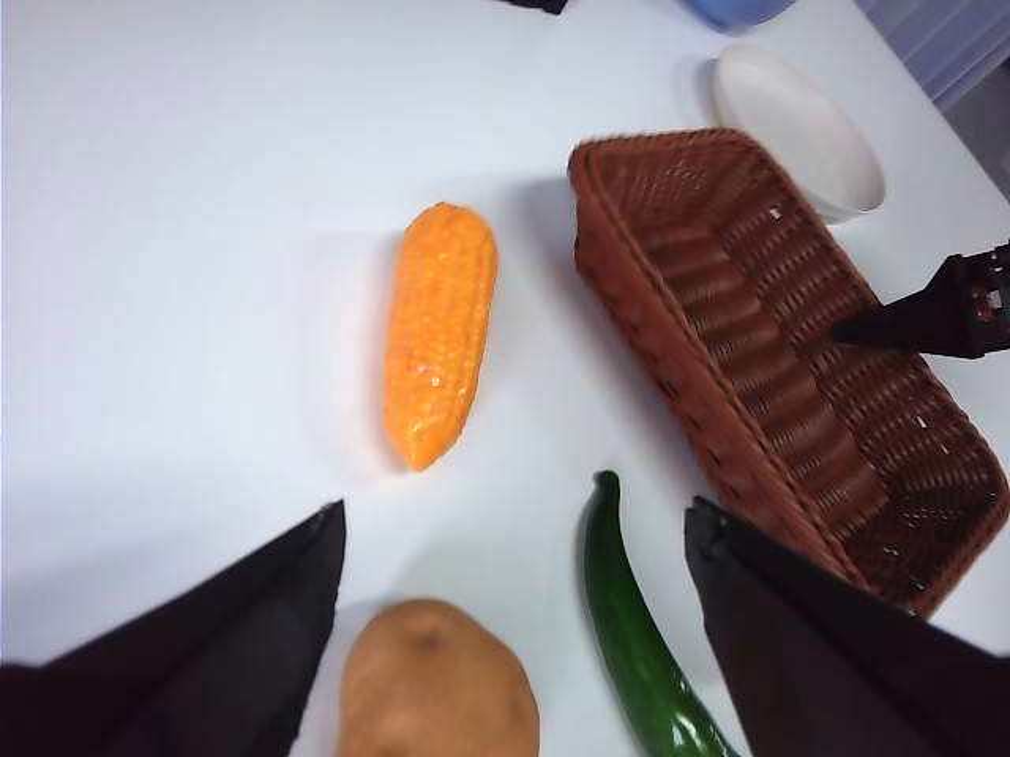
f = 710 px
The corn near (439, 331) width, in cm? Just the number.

4

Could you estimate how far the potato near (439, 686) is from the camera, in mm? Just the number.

210

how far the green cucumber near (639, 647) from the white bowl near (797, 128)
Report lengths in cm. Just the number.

58

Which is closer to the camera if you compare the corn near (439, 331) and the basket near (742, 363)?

corn

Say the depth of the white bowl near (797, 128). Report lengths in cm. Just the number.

70

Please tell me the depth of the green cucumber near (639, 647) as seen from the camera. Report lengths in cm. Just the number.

30

